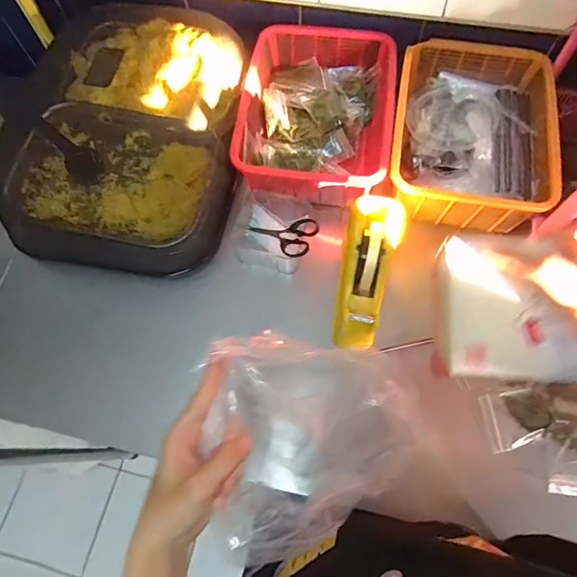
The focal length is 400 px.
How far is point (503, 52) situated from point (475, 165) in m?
0.212

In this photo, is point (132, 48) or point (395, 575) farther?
point (132, 48)

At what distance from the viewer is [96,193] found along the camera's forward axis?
647mm

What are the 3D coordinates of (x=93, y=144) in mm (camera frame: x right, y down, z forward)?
(-321, -238, 663)

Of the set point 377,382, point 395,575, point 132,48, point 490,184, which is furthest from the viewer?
point 132,48

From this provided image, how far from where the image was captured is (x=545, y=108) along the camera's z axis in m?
0.605

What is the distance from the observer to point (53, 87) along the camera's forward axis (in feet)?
2.387

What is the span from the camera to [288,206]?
61.7cm

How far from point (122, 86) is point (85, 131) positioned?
9.5 centimetres

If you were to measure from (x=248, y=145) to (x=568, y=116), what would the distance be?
48.6cm

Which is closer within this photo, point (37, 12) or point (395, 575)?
point (395, 575)

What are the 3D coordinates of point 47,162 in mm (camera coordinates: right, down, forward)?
(-381, -200, 637)

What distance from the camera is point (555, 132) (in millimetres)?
576

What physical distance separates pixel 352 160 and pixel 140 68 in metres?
0.370

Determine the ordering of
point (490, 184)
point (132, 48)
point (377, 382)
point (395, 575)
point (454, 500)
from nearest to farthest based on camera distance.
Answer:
point (395, 575)
point (377, 382)
point (454, 500)
point (490, 184)
point (132, 48)

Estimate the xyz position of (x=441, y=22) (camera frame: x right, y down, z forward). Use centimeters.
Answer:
(23.7, -41.4, 62.6)

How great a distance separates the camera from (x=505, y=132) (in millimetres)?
607

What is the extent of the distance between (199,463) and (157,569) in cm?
7.7

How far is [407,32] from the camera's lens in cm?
65.4

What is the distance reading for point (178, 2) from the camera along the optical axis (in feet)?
2.350

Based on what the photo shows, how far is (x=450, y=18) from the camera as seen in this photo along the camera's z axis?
61.7 cm

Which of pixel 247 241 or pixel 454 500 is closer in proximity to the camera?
pixel 454 500

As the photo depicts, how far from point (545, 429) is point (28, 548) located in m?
1.472
